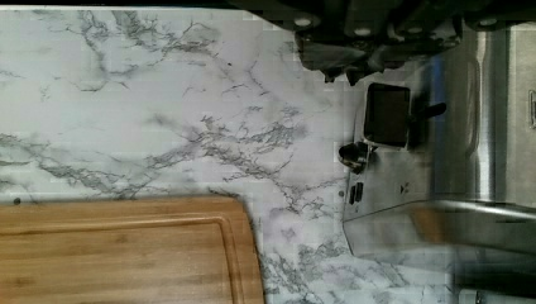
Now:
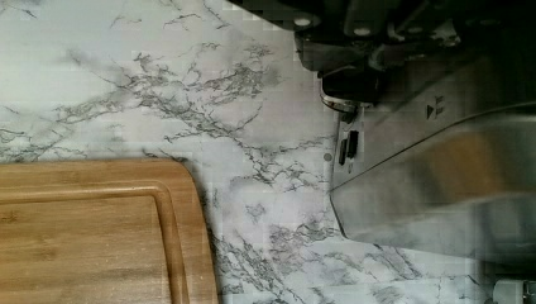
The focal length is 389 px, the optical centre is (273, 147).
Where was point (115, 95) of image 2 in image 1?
[188, 147]
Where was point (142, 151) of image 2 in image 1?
[208, 189]
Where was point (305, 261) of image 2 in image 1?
[324, 272]
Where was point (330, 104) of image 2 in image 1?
[342, 161]
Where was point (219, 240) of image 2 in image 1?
[262, 255]
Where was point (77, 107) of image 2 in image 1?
[161, 156]
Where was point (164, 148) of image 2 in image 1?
[223, 187]
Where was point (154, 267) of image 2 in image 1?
[220, 274]
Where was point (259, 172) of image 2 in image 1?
[291, 205]
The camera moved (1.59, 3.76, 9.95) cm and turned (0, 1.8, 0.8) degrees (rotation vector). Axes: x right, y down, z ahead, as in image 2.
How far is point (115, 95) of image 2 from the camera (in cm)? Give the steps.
In image 1: (188, 147)
Lens distortion: small
Corrected for the turn = (188, 147) rotated by (0, -1.8, -0.8) degrees = (175, 148)
Parallax in x = 175 - 115 = 60 px
Pixels from centre = 175 - 273 = -98 px
Depth = (focal length * move right - pixels from centre * move ahead) / parallax = (389 * 1.59 - (-98) * 9.95) / 60 = (618.51 - (-975.1)) / 60 = 1593.61 / 60 = 26.6 cm
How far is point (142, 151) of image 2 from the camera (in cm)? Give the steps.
In image 1: (208, 189)
Lens distortion: small
Corrected for the turn = (208, 189) rotated by (0, -1.8, -0.8) degrees = (196, 190)
Parallax in x = 196 - 142 = 54 px
Pixels from centre = 196 - 273 = -77 px
Depth = (focal length * move right - pixels from centre * move ahead) / parallax = (389 * 1.59 - (-77) * 9.95) / 54 = (618.51 - (-766.15)) / 54 = 1384.66 / 54 = 25.6 cm
